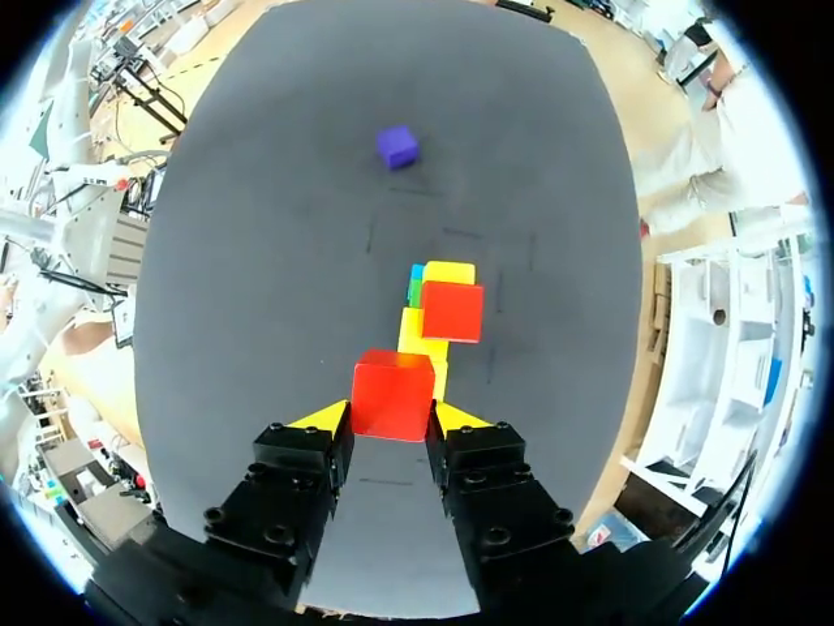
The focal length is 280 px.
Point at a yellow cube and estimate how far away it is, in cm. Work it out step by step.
Pixel: (438, 270)
Endpoints: (424, 271), (475, 273)
Apparent size = sqrt((475 - 424)^2 + (273 - 271)^2) = 51 px
Real size ≈ 3.2 cm
Depth = focal length * real size / apparent size = 280 * 3.2 / 51 = 17.6 cm
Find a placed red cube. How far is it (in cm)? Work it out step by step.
Pixel: (452, 305)
Endpoints: (424, 309), (481, 314)
Apparent size = sqrt((481 - 424)^2 + (314 - 309)^2) = 57 px
Real size ≈ 3.0 cm
Depth = focal length * real size / apparent size = 280 * 3.0 / 57 = 14.7 cm
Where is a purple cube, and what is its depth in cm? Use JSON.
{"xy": [398, 146], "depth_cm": 22.9}
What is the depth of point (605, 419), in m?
0.250
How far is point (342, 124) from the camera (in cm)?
26.0
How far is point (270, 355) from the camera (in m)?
0.253
